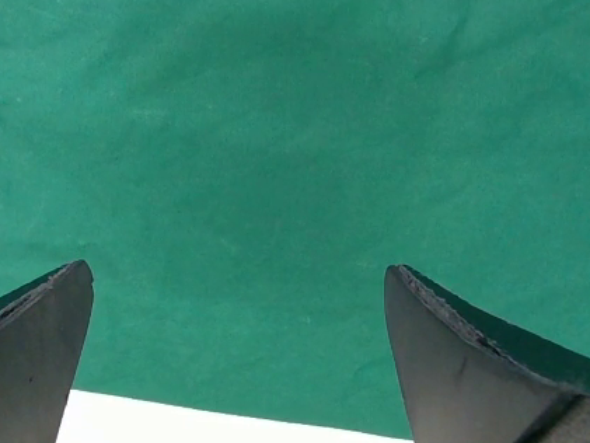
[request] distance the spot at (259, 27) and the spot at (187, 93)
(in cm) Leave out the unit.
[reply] 4.7
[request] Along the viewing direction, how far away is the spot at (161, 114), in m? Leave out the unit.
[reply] 0.268
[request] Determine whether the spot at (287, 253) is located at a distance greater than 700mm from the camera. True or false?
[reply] False
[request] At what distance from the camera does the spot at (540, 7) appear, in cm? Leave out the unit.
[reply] 26.5
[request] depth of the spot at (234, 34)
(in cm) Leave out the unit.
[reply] 25.8
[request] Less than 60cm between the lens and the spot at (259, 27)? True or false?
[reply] True
